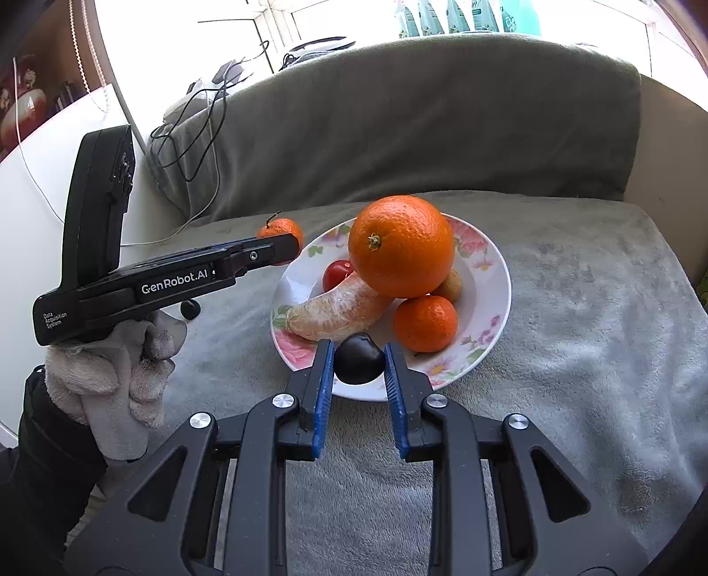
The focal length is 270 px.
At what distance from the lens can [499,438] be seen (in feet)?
0.21

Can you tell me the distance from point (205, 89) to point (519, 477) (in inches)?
20.74

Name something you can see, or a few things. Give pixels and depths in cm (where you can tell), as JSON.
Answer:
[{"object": "large round orange", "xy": [402, 246], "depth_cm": 13.9}, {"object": "small brownish-yellow round fruit", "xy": [450, 287], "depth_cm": 18.3}, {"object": "pale grey work glove", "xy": [111, 368]}, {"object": "grey fleece blanket", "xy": [575, 332], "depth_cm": 14.7}, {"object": "peeled pale citrus segment", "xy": [336, 310], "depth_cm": 18.6}, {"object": "smaller orange mandarin", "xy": [425, 322], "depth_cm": 15.7}]

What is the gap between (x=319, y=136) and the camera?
1.055ft

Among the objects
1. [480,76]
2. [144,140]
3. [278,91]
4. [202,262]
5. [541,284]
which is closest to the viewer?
[202,262]

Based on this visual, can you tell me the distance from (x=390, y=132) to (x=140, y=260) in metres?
0.52

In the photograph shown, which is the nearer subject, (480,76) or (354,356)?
(354,356)

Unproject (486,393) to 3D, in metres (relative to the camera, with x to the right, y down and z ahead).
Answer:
(0.082, 0.071, 0.146)

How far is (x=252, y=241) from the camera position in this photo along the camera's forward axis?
0.16m

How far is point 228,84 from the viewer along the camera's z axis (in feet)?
1.03

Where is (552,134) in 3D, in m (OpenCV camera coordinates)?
(0.231, -0.170, 0.222)

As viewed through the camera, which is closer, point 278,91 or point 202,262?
point 202,262

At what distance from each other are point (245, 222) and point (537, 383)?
417mm

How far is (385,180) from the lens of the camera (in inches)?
13.62

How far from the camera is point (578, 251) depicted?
7.67 inches

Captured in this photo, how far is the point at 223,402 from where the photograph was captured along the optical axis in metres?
0.19

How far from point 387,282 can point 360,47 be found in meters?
0.28

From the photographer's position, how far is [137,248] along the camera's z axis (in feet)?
1.39
